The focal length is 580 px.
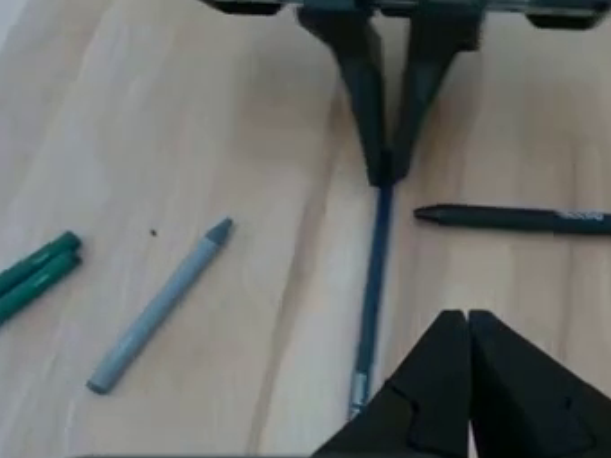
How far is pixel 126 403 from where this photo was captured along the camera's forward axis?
24.5 centimetres

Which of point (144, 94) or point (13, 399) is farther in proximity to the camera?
point (144, 94)

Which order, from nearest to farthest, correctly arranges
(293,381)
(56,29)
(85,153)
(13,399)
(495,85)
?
1. (293,381)
2. (13,399)
3. (495,85)
4. (85,153)
5. (56,29)

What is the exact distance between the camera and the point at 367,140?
10.18 inches

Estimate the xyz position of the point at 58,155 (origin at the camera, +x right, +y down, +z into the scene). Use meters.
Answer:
(-0.118, -0.036, 0.309)

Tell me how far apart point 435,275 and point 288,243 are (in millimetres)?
67

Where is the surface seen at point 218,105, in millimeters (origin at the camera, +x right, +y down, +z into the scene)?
(-42, -62, 306)

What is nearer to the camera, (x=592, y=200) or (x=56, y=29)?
(x=592, y=200)

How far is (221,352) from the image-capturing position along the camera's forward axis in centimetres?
24.7

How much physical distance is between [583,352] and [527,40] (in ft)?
0.55

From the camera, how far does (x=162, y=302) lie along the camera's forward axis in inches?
10.22

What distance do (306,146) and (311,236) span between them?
1.90 inches

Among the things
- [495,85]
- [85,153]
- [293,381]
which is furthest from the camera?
[85,153]

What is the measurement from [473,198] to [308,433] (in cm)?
12.3

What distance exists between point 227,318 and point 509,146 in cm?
14.9

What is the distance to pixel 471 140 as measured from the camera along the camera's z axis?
269 millimetres

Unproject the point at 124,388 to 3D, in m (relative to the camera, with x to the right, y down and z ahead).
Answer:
(-0.071, 0.064, 0.248)

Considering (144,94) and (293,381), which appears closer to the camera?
(293,381)

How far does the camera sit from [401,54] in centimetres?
29.6

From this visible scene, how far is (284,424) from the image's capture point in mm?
229

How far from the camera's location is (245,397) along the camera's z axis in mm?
236

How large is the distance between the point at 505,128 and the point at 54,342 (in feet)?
0.72

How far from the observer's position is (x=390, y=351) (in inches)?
9.16
